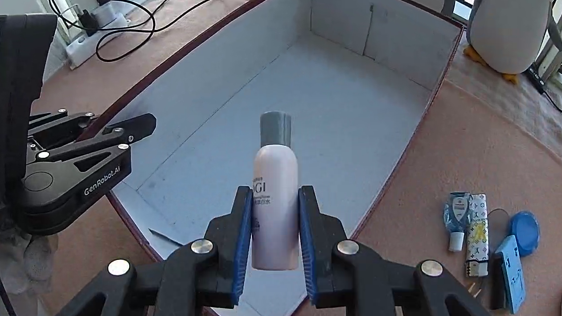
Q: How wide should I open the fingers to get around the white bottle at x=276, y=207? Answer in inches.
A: About 0.8 in
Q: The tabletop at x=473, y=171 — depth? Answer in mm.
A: About 234 mm
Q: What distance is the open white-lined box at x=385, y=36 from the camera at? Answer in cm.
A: About 28.9 cm
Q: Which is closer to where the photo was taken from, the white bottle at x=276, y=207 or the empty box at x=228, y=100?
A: The white bottle
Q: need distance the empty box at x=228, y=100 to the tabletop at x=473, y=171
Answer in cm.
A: About 28.3 cm
